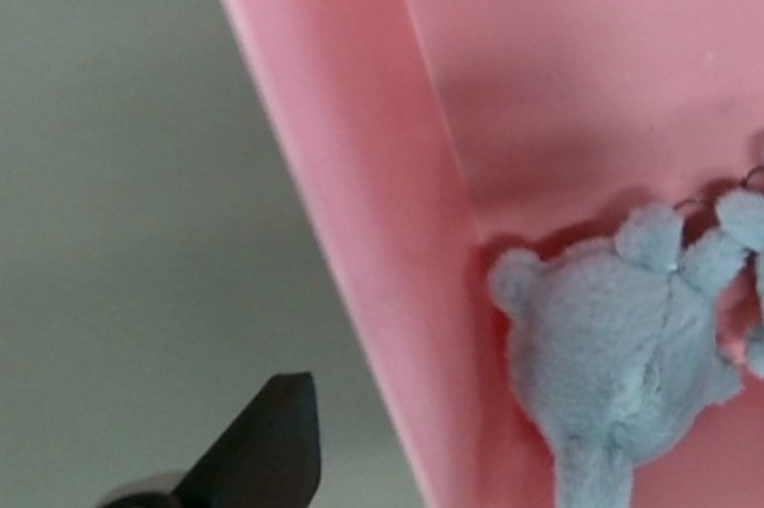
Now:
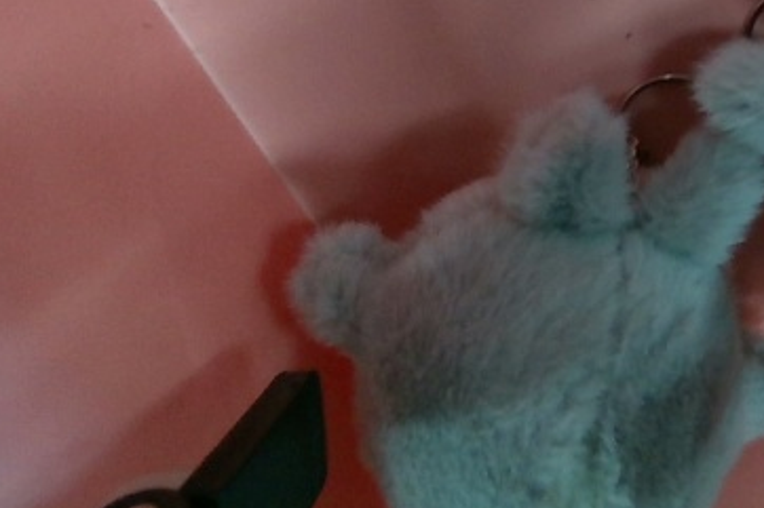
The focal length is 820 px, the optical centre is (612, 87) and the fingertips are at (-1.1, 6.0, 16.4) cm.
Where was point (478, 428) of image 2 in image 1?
[596, 353]
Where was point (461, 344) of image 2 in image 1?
[590, 314]
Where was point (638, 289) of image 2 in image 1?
[676, 301]
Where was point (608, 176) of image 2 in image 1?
[671, 244]
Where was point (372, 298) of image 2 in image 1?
[539, 288]
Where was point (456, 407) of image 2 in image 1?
[585, 343]
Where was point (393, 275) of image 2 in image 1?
[551, 278]
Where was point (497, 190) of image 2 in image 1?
[613, 243]
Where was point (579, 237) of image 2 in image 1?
[651, 272]
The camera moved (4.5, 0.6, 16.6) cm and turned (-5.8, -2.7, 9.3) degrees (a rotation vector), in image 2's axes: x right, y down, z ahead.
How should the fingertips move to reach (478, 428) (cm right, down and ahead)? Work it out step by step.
In image 1: (596, 353)
Lens distortion: small
Corrected for the turn = (596, 353) rotated by (5.8, 2.7, -9.3) degrees = (670, 261)
Disparity in x = 670 - 478 = 192 px
Pixels from centre = 670 - 612 = 58 px
Depth = (focal length * move right - pixels from centre * move ahead) / disparity = (820 * 4.5 - 58 * 16.6) / 192 = (3690 - 962.8) / 192 = 2727.2 / 192 = 14.2 cm
Right of the camera = (x - centre x) * depth / focal length = (478 - 612) * 14.2 / 820 = -2.3 cm
Down from the camera = (y - centre y) * depth / focal length = (428 - 87) * 14.2 / 820 = 5.9 cm
From the fingertips = (right, down, depth) - fingertips = (-2.3, 5.9, 14.2) - (-1.1, 6.0, 16.4) = (-1.2, -0.1, -2.2) cm
Between the fingers? yes
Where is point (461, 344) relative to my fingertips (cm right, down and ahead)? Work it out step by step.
In image 1: (590, 314)
Lens distortion: small
Corrected for the turn = (590, 314) rotated by (5.8, 2.7, -9.3) degrees = (658, 225)
Disparity in x = 658 - 461 = 197 px
Pixels from centre = 658 - 612 = 46 px
Depth = (focal length * move right - pixels from centre * move ahead) / disparity = (820 * 4.5 - 46 * 16.6) / 197 = (3690 - 763.6) / 197 = 2926.4 / 197 = 14.9 cm
Right of the camera = (x - centre x) * depth / focal length = (461 - 612) * 14.9 / 820 = -2.7 cm
Down from the camera = (y - centre y) * depth / focal length = (344 - 87) * 14.9 / 820 = 4.7 cm
From the fingertips = (right, down, depth) - fingertips = (-2.7, 4.7, 14.9) - (-1.1, 6.0, 16.4) = (-1.6, -1.3, -1.5) cm
Between the fingers? maybe
